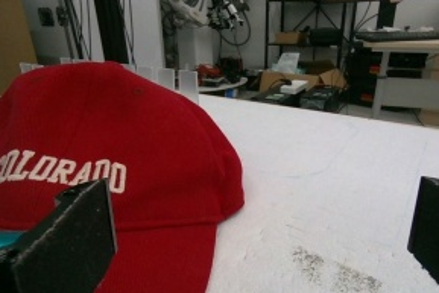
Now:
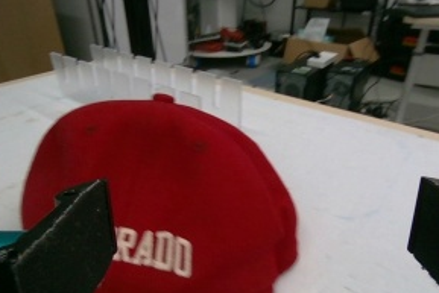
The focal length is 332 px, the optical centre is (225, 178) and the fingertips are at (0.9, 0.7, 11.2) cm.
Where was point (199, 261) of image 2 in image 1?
[133, 181]
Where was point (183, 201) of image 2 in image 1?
[121, 134]
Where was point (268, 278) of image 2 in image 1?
[207, 211]
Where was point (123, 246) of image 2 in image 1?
[63, 173]
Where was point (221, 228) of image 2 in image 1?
[155, 154]
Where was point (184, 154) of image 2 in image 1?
[124, 94]
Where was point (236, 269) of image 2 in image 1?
[171, 193]
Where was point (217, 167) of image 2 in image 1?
[154, 105]
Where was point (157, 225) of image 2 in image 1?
[96, 156]
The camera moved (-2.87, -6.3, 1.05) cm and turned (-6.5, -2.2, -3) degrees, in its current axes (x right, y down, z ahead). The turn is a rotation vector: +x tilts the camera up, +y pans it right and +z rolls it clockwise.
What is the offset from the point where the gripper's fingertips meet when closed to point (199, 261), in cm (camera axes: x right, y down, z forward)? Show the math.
Same point in image 1: (133, 181)
Lens distortion: small
Without the rotation = (133, 181) rotated by (6.5, 2.2, 3) degrees = (147, 139)
Parallax in y = 139 - 261 = -122 px
Pixels from centre = 139 - 178 = -39 px
Depth = (focal length * move down - pixels from centre * move ahead) / parallax = (332 * (-6.3) - (-39) * 1.05) / (-122) = (-2091.6 - (-40.95)) / (-122) = -2050.65 / (-122) = 16.8 cm
Right of the camera = (x - centre x) * depth / focal length = (199 - 225) * 16.8 / 332 = -1.3 cm
Down from the camera = (y - centre y) * depth / focal length = (261 - 178) * 16.8 / 332 = 4.2 cm
From the fingertips = (right, down, depth) - fingertips = (-1.3, 4.2, 16.8) - (0.9, 0.7, 11.2) = (-2.2, 3.5, 5.6) cm
Would closing now pinch that exact spot? no
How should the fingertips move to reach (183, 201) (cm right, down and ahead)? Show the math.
Same point in image 1: (121, 134)
Lens distortion: small
Without the rotation = (121, 134) rotated by (6.5, 2.2, 3) degrees = (136, 90)
Parallax in y = 90 - 201 = -111 px
Pixels from centre = 90 - 178 = -88 px
Depth = (focal length * move down - pixels from centre * move ahead) / parallax = (332 * (-6.3) - (-88) * 1.05) / (-111) = (-2091.6 - (-92.4)) / (-111) = -1999.2 / (-111) = 18.0 cm
Right of the camera = (x - centre x) * depth / focal length = (183 - 225) * 18.0 / 332 = -2.3 cm
Down from the camera = (y - centre y) * depth / focal length = (201 - 178) * 18.0 / 332 = 1.2 cm
From the fingertips = (right, down, depth) - fingertips = (-2.3, 1.2, 18.0) - (0.9, 0.7, 11.2) = (-3.2, 0.5, 6.8) cm
Would closing now pinch that exact spot? no
